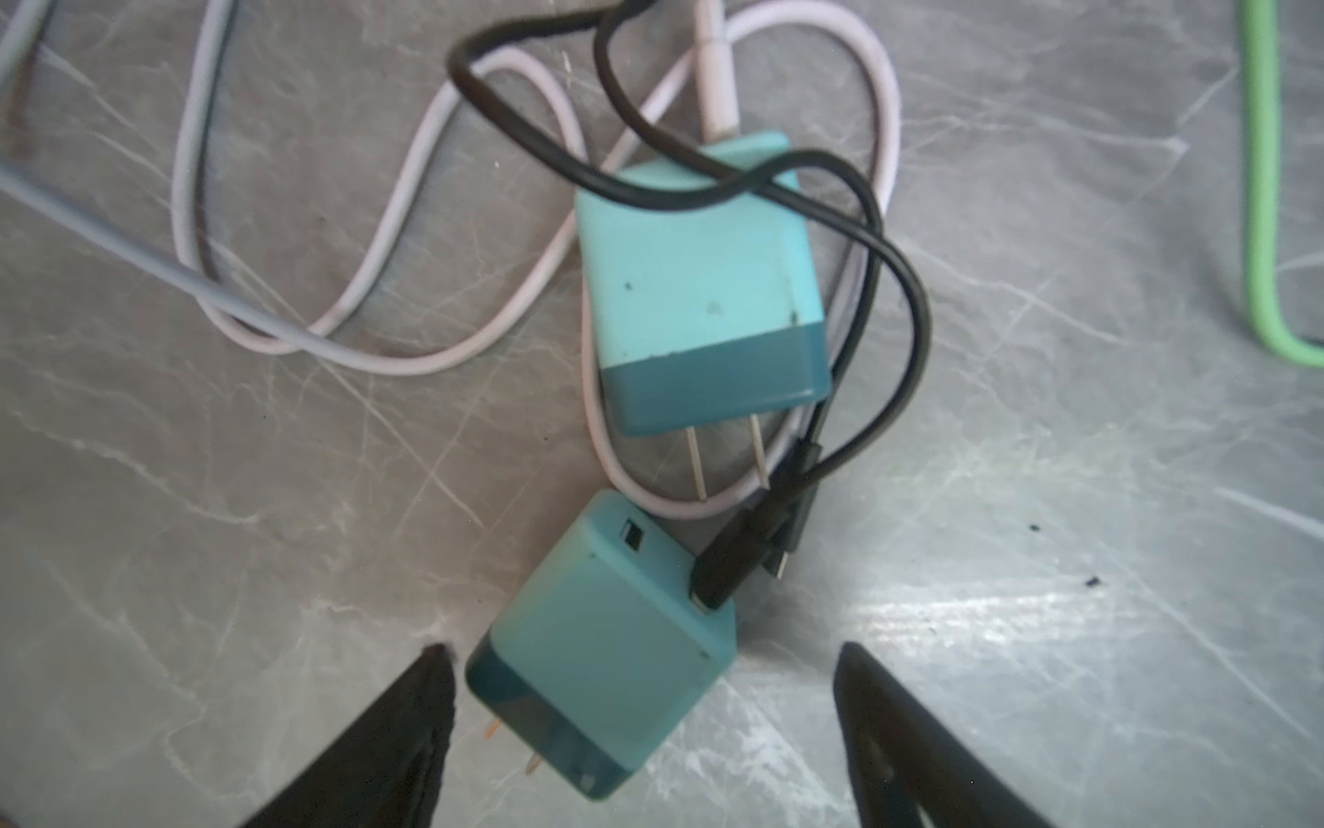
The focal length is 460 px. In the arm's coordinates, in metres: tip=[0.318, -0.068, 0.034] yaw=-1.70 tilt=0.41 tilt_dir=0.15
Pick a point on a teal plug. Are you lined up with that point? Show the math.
Teal plug: pixel (609, 666)
Spot straight below the gripper: (648, 667)
Offset right in the picture ≈ -0.006 m
Offset up in the picture ≈ 0.003 m
Picture right, in the arm's axes = (cos(yaw), sin(yaw)) = (cos(-1.70), sin(-1.70)) = (-0.129, -0.992)
Picture up, in the arm's axes = (-sin(yaw), cos(yaw)) = (0.992, -0.129)
Move = offset right * picture right + offset up * picture up = -0.006 * (-0.129, -0.992) + 0.003 * (0.992, -0.129) = (0.004, 0.006) m
New position = tip + move = (0.318, -0.068) + (0.004, 0.006) = (0.322, -0.062) m
Length of the move = sqrt(0.004^2 + 0.006^2) = 0.007 m
Lined up (within 0.02 m)? 0.007 < 0.02, so yes
